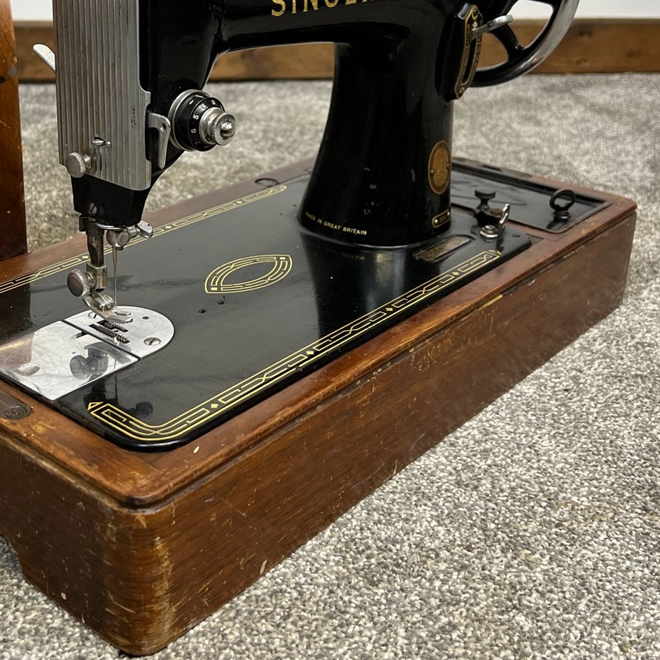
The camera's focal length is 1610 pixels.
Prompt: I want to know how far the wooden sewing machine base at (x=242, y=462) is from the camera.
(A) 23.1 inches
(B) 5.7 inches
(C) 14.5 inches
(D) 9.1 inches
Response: A

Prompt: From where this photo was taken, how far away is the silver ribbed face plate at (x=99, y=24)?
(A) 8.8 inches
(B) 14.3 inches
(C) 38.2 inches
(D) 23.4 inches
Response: D

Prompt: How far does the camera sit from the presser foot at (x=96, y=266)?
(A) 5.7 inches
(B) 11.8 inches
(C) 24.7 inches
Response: C

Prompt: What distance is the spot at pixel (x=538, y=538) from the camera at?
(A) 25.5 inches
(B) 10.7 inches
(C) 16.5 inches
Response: A

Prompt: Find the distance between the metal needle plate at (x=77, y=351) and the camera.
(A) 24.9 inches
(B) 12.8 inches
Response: A

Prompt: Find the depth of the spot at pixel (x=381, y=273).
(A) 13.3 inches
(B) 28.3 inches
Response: B

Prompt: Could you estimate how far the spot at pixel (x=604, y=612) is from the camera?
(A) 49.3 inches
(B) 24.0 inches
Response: B

